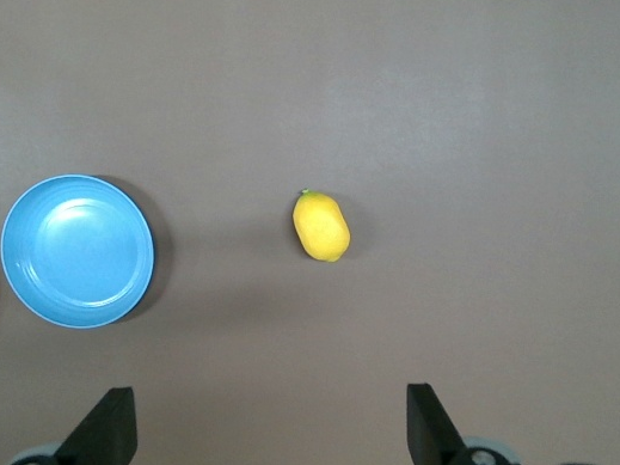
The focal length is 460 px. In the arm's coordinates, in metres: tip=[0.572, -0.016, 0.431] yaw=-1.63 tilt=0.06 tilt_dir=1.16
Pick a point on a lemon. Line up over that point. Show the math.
Lemon: at (321, 230)
Spot straight below the gripper: (308, 243)
Gap right in the picture: about 0.015 m
Gap up in the picture: about 0.016 m
Picture right, in the arm's axes = (cos(yaw), sin(yaw)) = (cos(-1.63), sin(-1.63)) = (-0.059, -0.998)
Picture up, in the arm's axes = (-sin(yaw), cos(yaw)) = (0.998, -0.059)
Move = gap right * picture right + gap up * picture up = 0.015 * (-0.059, -0.998) + 0.016 * (0.998, -0.059) = (0.015, -0.016) m
Target = tip + move = (0.572, -0.016) + (0.015, -0.016) = (0.587, -0.032) m
Length of the move = sqrt(0.015^2 + (-0.016)^2) = 0.022 m
Lined up before moving (within 0.02 m)? 0.022 >= 0.02, so no
